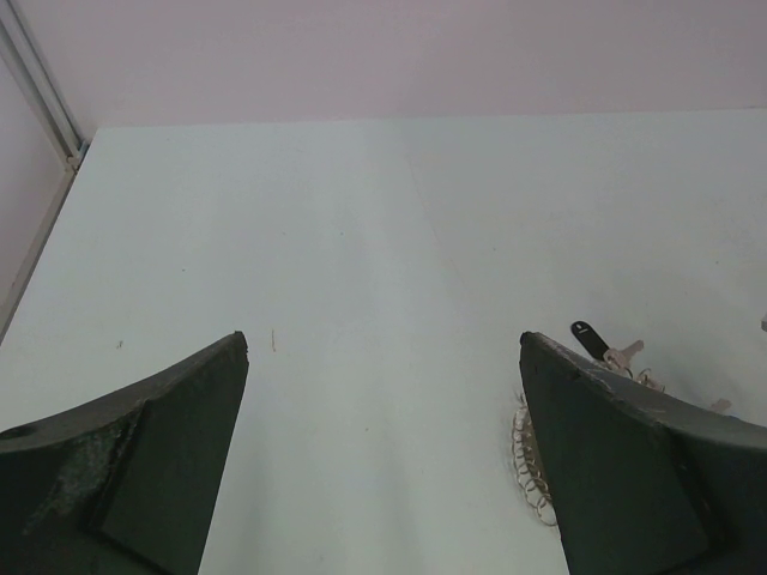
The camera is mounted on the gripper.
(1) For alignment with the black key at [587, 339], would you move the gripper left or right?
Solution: right
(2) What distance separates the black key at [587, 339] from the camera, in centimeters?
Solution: 46.3
